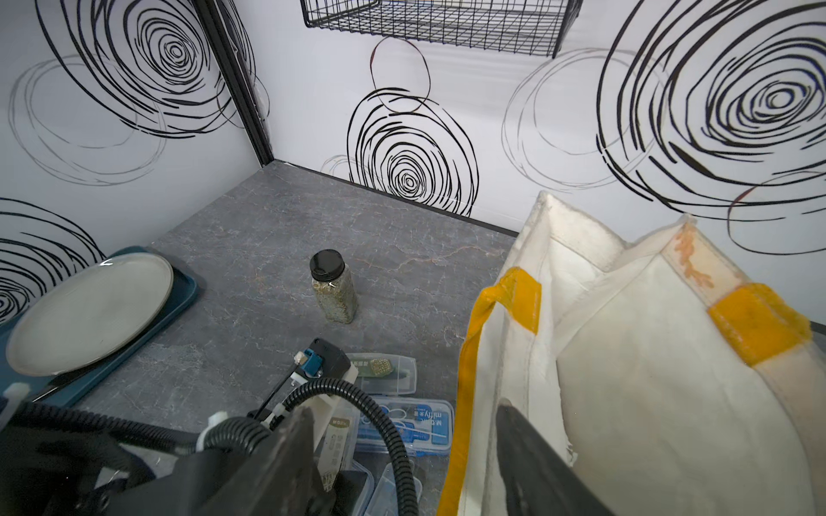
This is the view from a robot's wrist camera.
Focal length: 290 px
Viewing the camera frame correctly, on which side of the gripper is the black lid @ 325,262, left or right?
left

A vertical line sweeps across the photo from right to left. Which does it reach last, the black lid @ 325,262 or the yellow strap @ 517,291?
the black lid

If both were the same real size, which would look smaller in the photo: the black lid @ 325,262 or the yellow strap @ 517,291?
the black lid

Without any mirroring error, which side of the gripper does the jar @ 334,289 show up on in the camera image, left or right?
left

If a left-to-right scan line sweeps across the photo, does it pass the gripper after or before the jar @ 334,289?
after

